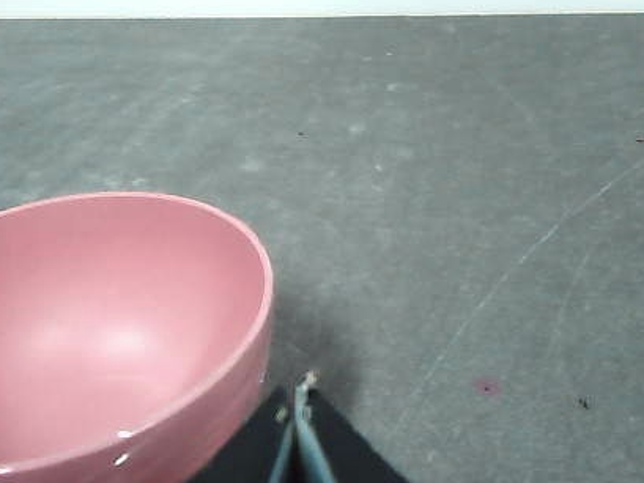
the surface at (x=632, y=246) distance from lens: 15.0 inches
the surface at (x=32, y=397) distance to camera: 11.0 inches
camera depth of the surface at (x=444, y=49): 26.1 inches
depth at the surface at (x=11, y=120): 22.4 inches
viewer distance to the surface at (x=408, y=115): 21.2 inches
